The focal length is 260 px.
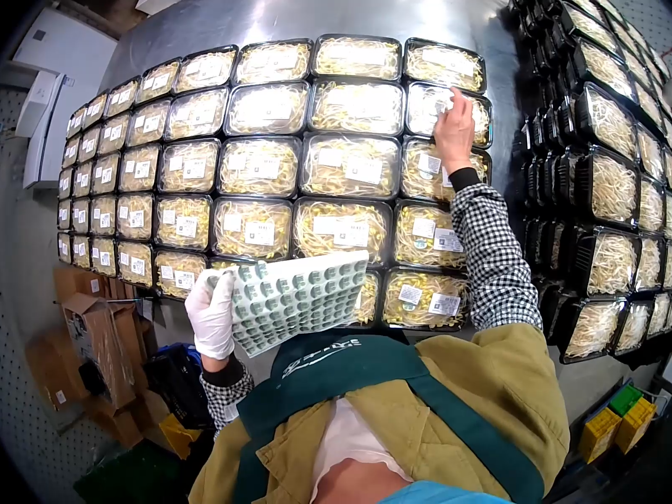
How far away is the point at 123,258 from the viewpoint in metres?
0.547

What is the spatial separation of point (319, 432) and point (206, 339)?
0.173 m

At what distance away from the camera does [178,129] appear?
48.2 centimetres

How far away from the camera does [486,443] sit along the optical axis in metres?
0.144

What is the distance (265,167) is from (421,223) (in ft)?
1.027

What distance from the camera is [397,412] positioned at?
194mm

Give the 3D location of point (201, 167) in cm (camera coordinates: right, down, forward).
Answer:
(-29.4, -18.3, 48.7)

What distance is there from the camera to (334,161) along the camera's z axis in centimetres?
45.4

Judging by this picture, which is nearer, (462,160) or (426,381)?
(426,381)

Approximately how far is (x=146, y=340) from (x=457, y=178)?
7.211ft

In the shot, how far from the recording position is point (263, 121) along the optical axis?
0.465m

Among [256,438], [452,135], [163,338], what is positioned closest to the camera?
[256,438]

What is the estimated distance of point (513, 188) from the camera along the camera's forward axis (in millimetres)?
533

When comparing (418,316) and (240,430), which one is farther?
(418,316)

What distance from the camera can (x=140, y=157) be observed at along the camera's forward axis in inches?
19.63

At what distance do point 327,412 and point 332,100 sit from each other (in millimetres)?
513

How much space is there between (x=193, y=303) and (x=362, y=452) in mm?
246

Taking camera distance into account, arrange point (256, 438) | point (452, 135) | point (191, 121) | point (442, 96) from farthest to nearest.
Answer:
point (191, 121)
point (442, 96)
point (452, 135)
point (256, 438)

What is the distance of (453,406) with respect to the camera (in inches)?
7.90

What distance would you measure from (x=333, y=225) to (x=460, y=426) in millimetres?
376

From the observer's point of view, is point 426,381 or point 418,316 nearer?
point 426,381

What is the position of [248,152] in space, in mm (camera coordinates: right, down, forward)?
(-178, -199, 476)

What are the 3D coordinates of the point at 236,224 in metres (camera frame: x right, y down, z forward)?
(-0.199, -0.054, 0.493)
